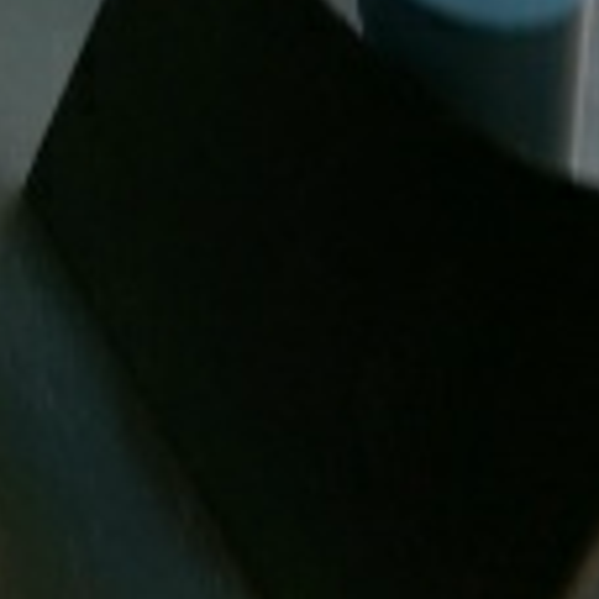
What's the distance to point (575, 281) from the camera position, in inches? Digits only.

3.8

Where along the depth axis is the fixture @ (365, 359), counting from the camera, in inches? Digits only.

4.5

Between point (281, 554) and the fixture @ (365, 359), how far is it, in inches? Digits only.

1.0

